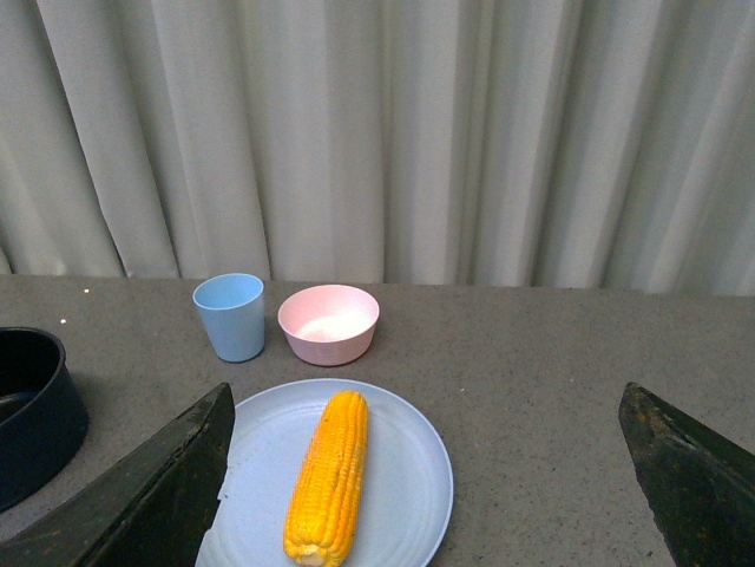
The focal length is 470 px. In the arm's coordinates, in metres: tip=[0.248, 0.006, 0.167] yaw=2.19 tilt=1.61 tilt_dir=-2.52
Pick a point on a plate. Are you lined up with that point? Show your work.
Plate: pixel (407, 489)
Where the gripper would land, going straight down: below the image
Offset right in the image ~ 0.008 m
Offset up in the image ~ 0.188 m
Image right, in the arm's axes = (cos(yaw), sin(yaw)) = (cos(2.19), sin(2.19)) = (-0.580, 0.814)
Image up, in the arm's axes = (-sin(yaw), cos(yaw)) = (-0.814, -0.580)
Move = offset right * image right + offset up * image up = 0.008 * (-0.580, 0.814) + 0.188 * (-0.814, -0.580) = (-0.158, -0.103) m
Goal = tip + move = (0.248, 0.006) + (-0.158, -0.103) = (0.090, -0.097) m
Length of the move = sqrt((-0.158)**2 + (-0.103)**2) = 0.189 m
Lined up (within 0.02 m)? 0.189 >= 0.02, so no
